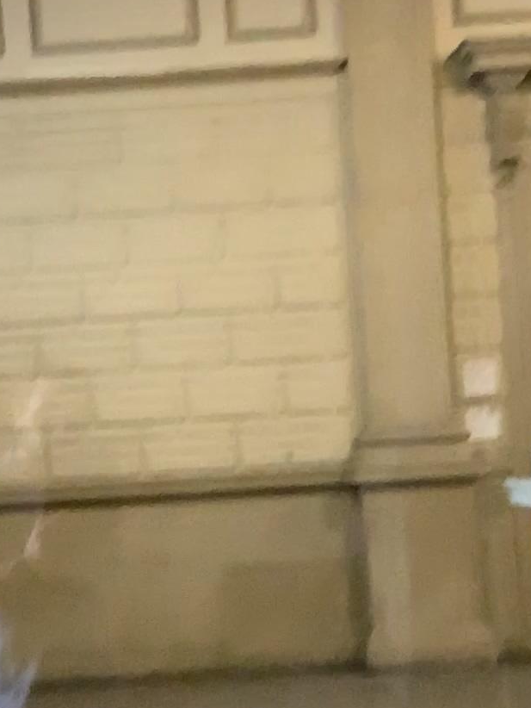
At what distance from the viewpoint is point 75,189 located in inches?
61.9

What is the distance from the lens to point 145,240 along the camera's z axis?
159 centimetres

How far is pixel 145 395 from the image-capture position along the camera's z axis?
1.59 m

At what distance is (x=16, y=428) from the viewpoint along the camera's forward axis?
1.57 meters

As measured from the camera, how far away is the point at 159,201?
1589 mm

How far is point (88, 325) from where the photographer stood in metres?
1.58
